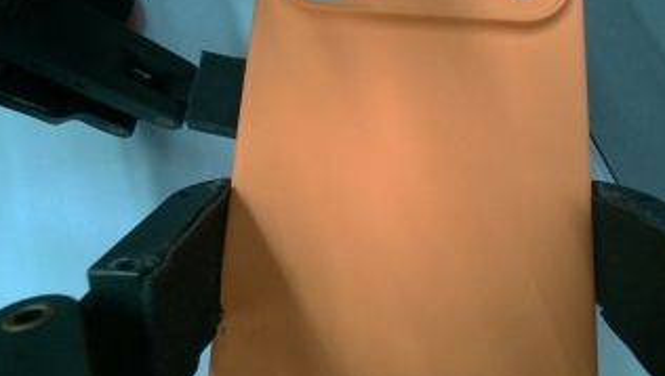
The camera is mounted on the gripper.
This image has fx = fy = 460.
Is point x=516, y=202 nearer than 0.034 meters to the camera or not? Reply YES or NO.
NO
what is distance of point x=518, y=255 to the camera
0.078 meters
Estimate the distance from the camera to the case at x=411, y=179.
0.081 meters
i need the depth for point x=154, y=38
0.195 meters
